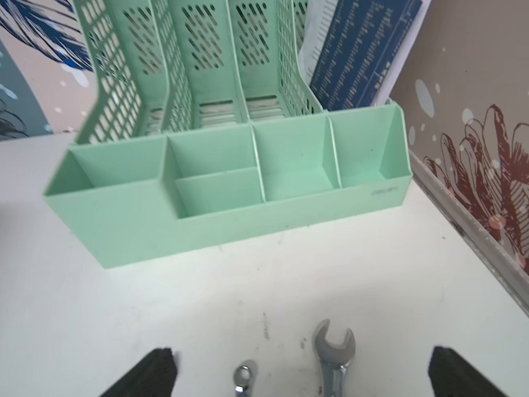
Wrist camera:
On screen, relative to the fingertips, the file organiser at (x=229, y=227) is higher.
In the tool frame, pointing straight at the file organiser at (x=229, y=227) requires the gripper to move down.
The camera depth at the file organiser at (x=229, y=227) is 269 mm.
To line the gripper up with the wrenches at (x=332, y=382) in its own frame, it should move 25 mm to the right and 105 mm down.
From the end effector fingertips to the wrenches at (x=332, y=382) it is 123 mm.
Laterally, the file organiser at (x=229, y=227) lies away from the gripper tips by 69 mm to the left.
